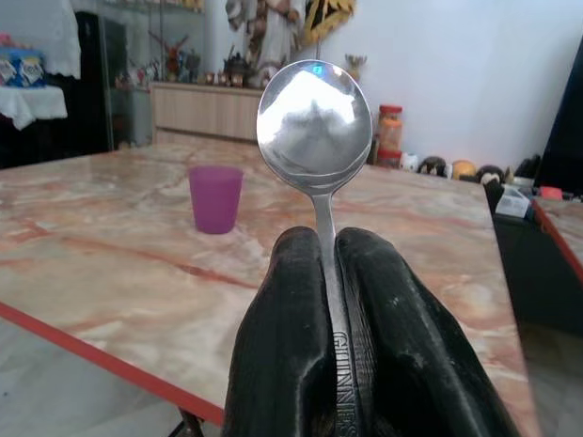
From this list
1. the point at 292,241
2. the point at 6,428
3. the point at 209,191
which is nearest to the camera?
the point at 292,241

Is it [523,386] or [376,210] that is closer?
[523,386]

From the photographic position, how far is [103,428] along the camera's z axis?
0.961 metres

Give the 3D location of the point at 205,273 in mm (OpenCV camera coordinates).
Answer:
(-90, 57, 396)

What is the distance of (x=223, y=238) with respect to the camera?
47.9 centimetres

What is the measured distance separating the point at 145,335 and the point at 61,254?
0.183m

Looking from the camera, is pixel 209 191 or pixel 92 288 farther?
pixel 209 191

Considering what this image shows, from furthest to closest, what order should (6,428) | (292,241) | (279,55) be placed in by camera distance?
(279,55)
(6,428)
(292,241)

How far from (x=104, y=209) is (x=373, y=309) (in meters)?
0.558

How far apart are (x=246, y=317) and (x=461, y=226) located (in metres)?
0.606

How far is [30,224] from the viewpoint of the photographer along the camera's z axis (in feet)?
1.555

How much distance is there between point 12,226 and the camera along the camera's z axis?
1.522ft

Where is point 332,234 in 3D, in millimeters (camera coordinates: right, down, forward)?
(12, 5, 114)

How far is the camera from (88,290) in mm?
349

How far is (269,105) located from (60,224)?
0.462m

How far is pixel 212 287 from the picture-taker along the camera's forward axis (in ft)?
1.220

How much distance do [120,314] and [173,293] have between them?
51mm

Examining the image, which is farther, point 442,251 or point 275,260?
point 442,251

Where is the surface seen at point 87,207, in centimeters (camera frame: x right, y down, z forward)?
(-29.5, -1.6, 54.4)

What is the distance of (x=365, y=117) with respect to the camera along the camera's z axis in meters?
0.127

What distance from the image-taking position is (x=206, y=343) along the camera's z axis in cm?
29.5

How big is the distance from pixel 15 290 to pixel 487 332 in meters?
0.424

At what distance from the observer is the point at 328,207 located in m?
0.123
